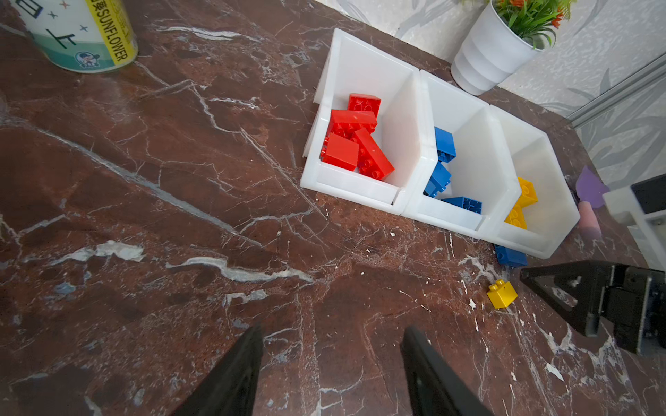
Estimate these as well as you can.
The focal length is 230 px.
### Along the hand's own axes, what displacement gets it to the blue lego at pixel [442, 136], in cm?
right by 15.5; up by 2.5; forward by 26.2

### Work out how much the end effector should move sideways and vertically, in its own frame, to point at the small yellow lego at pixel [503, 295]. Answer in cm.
right by 21.6; down by 13.5

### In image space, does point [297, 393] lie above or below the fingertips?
below

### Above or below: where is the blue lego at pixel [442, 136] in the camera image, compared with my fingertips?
above

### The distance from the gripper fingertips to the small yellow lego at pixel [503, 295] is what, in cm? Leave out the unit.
29.6

